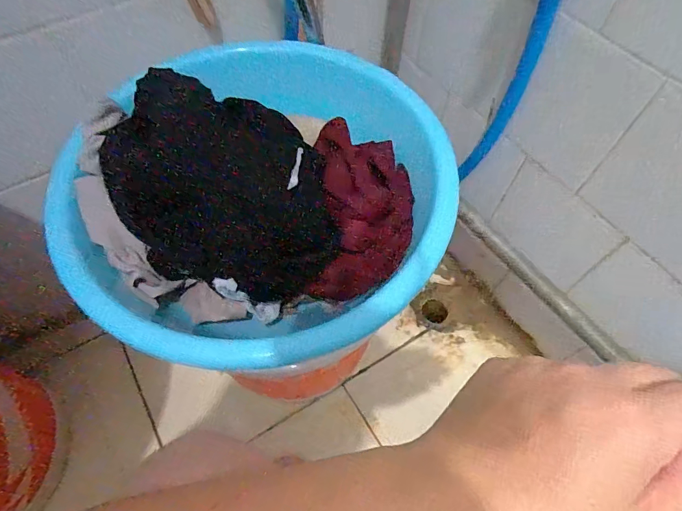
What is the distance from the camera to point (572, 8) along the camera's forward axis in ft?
1.324

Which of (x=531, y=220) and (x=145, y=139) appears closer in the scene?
(x=145, y=139)

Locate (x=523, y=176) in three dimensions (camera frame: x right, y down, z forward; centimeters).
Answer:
(23.7, -10.2, 54.3)

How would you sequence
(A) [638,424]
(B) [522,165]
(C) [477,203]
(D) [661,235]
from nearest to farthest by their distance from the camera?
1. (A) [638,424]
2. (D) [661,235]
3. (B) [522,165]
4. (C) [477,203]

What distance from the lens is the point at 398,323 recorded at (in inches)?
28.06

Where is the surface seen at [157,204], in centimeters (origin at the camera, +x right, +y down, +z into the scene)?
(-15.8, -4.3, 33.9)

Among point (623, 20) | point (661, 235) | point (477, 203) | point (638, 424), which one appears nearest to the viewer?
point (638, 424)

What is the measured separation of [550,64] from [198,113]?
1.208 feet

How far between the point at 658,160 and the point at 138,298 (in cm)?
50.0

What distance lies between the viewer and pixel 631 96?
0.404 metres

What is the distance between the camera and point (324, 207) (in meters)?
0.383

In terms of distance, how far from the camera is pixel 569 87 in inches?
17.57

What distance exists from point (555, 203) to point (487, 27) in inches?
9.21

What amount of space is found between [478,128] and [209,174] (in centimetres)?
39.3

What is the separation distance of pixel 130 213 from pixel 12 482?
0.805ft

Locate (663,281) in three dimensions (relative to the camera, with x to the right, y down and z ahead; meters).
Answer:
(0.342, 0.029, 0.441)

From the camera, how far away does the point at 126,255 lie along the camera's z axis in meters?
0.324

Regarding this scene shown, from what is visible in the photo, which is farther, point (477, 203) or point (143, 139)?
point (477, 203)

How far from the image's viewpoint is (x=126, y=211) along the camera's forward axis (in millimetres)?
317

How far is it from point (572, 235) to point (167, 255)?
1.567ft

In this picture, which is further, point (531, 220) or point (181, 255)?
point (531, 220)

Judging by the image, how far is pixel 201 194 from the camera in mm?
360

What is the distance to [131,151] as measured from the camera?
13.06 inches
